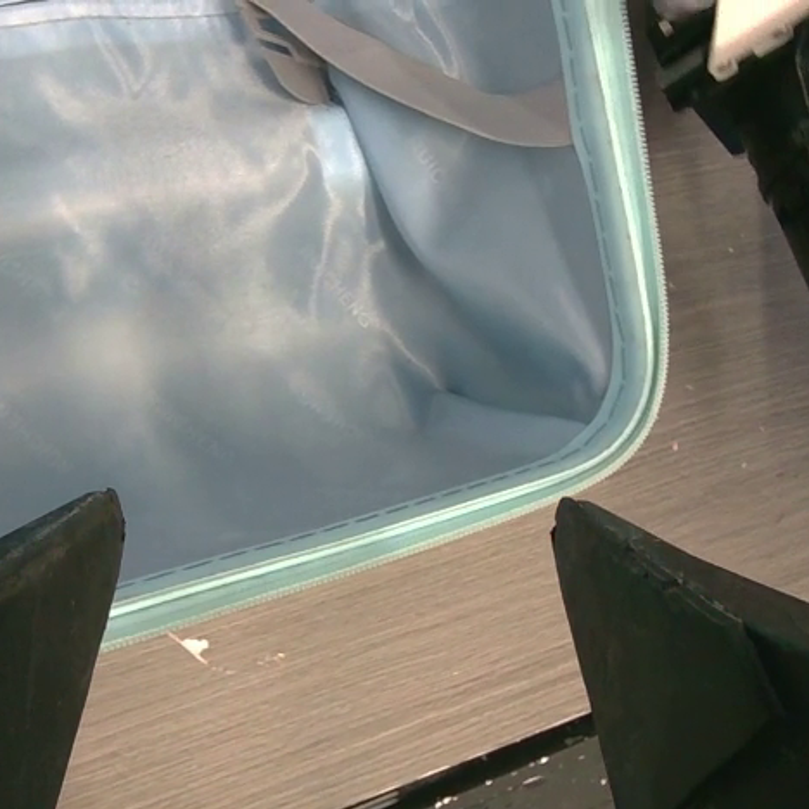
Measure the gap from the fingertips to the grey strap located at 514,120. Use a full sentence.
The gap between the jaw tips and the grey strap located at 514,120 is about 18.3cm.

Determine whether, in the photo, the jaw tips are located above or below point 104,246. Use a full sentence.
The jaw tips appear below point 104,246 in the photo.

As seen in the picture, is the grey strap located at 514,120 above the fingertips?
Yes.

